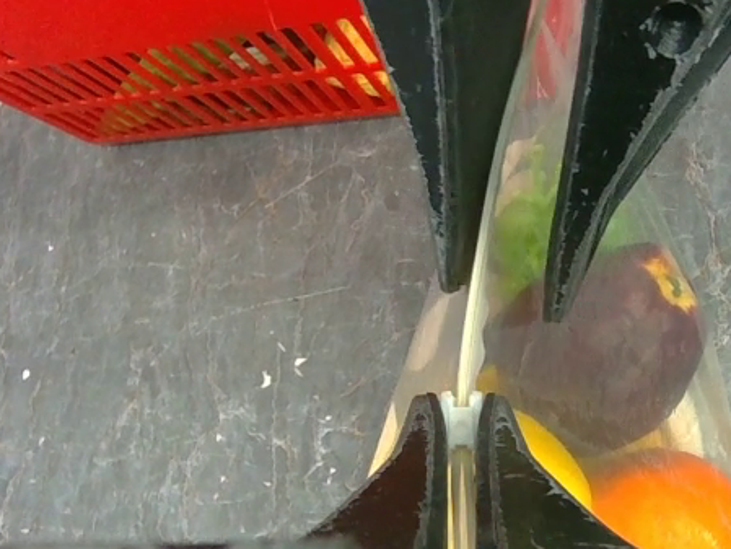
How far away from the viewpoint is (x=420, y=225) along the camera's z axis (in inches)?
17.32

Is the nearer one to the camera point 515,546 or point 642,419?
point 515,546

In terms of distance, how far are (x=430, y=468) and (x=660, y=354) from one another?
17.2 centimetres

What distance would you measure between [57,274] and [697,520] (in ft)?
1.593

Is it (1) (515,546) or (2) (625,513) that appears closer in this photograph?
(1) (515,546)

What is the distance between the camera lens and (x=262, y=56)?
16.66 inches

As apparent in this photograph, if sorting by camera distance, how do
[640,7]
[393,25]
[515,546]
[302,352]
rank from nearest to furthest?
[515,546] → [640,7] → [393,25] → [302,352]

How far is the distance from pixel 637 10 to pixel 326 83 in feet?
1.159

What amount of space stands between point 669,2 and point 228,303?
1.352ft

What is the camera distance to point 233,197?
0.514 metres

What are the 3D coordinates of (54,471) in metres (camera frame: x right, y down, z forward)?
(-0.205, 0.133, 0.499)

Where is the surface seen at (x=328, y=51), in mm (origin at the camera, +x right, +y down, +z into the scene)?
(-19, -123, 406)

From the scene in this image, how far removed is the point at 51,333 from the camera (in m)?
0.546

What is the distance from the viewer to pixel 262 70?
43.4 centimetres

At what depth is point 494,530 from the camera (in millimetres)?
79

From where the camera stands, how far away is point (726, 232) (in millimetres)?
355

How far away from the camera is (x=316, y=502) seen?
40.6cm

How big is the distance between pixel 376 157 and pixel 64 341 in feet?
0.858

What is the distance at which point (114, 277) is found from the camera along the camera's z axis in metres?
0.538

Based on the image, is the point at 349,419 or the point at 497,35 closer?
the point at 497,35

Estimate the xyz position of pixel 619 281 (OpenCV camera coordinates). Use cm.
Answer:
(8.9, 0.2, 23.8)

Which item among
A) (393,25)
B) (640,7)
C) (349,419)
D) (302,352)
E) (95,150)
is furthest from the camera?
(95,150)

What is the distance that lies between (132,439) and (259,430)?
96 millimetres
